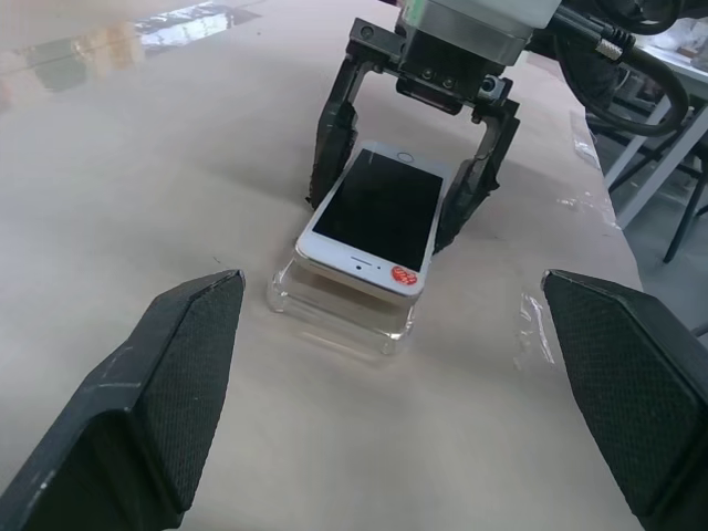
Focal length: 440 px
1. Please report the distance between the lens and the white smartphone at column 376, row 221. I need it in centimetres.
20.1 cm.
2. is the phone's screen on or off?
it looks off
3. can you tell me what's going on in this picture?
a robot gripper is holding a white smartphone over a clear case on a pale covered table, with another gripper's dark fingers in the foreground.
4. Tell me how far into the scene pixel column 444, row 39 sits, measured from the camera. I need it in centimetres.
17.1 cm.
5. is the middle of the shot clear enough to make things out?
yes, the middle of the shot is fairly clear and evenly lit.
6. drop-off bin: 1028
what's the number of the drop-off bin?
bin 1028
